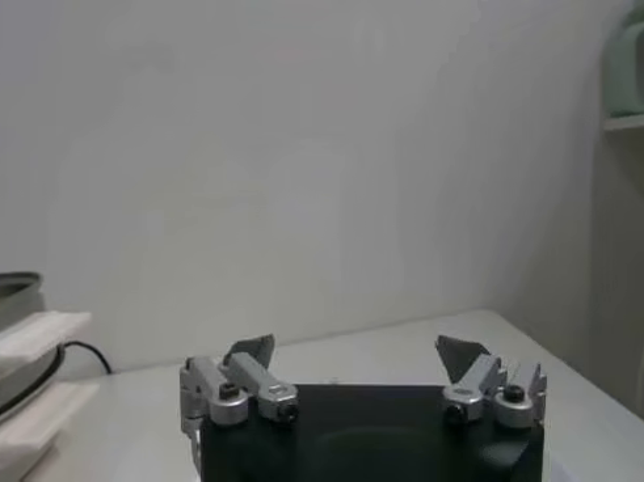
<question>Work out how far the point at (58, 138) is from the camera's viewpoint. Report lengths in millimetres. Number only.</question>
<answer>652</answer>
<question>What's the distance from my viewpoint to the point at (403, 301)? Report lengths in millimetres. Number only.</question>
<answer>716</answer>
<question>Camera-to-point at (15, 210) range? Report lengths in millimetres. Number only.</question>
<answer>666</answer>
<question>At what distance from the camera does the point at (559, 332) appear? Report lengths in millimetres. Number only.</question>
<answer>756</answer>
<question>what depth is the point at (623, 308) at
Report lengths in millimetres. Number only.</question>
<answer>763</answer>
<question>Where along the depth axis is the point at (547, 312), counting from the camera? Report lengths in millimetres. Number only.</question>
<answer>747</answer>
<question>Give me the depth of the point at (457, 59). Report lengths in millimetres. Number only.</question>
<answer>667</answer>
